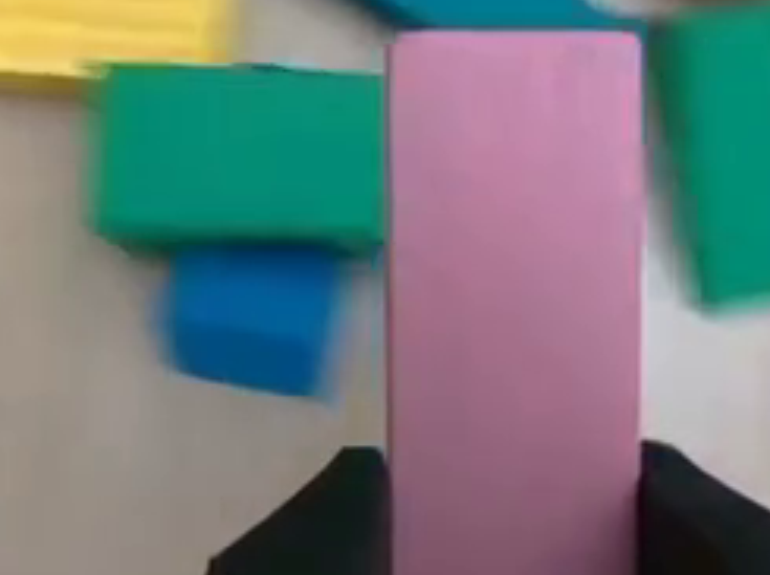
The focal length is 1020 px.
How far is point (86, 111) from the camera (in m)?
0.20
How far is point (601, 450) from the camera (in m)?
0.10
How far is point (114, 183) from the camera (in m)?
0.17
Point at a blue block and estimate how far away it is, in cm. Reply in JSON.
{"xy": [249, 296], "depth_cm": 18.1}
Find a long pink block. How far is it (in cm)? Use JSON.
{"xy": [517, 139], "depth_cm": 9.4}
